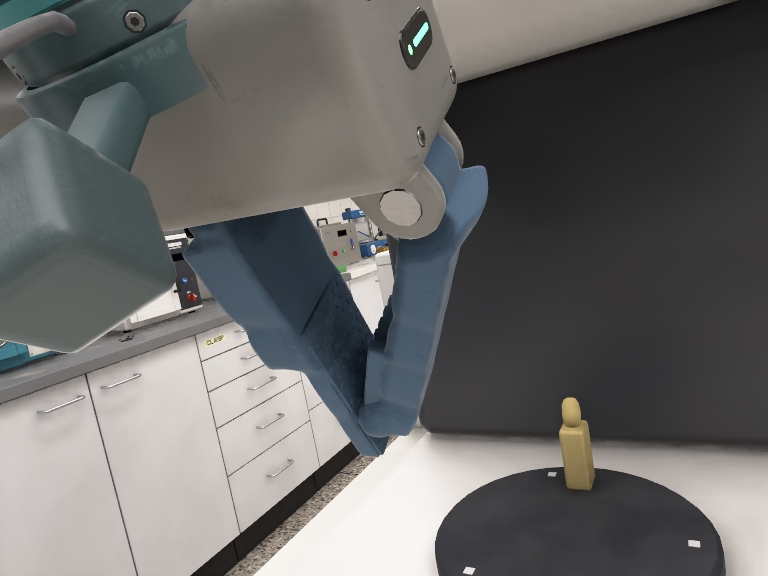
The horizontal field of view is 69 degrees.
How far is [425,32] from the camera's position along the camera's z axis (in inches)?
4.60

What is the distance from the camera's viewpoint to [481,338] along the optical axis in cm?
36.8

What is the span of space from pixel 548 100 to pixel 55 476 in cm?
160.3

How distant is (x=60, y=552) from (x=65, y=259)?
1.740 metres

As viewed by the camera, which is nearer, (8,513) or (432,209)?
(432,209)

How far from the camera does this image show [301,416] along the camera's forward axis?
7.681ft

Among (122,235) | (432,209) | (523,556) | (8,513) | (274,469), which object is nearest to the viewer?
(122,235)

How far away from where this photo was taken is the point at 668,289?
30.9 centimetres

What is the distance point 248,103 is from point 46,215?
0.050 m

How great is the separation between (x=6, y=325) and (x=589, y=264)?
0.998 ft

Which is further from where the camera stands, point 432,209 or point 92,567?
point 92,567

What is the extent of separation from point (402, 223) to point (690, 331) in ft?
0.804

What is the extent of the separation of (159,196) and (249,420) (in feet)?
6.764

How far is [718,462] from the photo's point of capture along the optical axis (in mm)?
304

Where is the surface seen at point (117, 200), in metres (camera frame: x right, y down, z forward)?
(-0.040, -0.013, 0.083)

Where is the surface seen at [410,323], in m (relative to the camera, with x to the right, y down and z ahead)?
(0.007, 0.010, 0.153)

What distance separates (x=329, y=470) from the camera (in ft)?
8.357

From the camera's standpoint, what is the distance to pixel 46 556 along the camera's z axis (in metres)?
1.417

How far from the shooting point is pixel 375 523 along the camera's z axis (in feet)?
1.004

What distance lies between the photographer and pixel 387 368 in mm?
172

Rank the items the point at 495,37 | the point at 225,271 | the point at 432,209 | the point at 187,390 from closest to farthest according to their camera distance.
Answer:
1. the point at 432,209
2. the point at 225,271
3. the point at 495,37
4. the point at 187,390

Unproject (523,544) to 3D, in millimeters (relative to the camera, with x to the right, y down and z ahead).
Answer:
(61, 112, 242)
